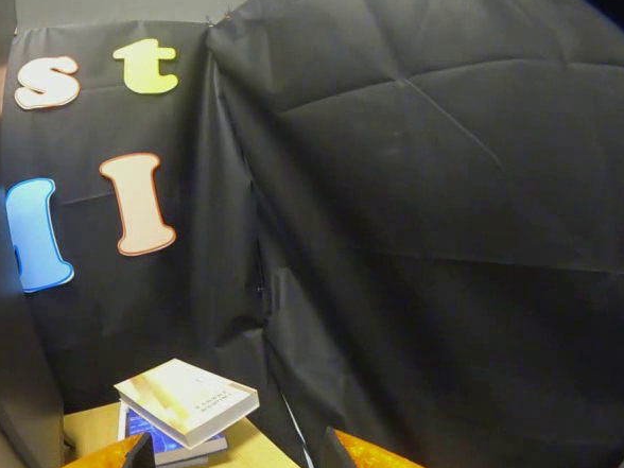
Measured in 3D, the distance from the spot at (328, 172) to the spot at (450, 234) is 0.310 metres.
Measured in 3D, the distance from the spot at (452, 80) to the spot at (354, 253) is 0.470 metres.
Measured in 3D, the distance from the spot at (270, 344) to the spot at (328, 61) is 0.889 metres.
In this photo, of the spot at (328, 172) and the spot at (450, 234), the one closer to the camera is the spot at (450, 234).
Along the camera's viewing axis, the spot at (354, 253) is 0.758 metres out.
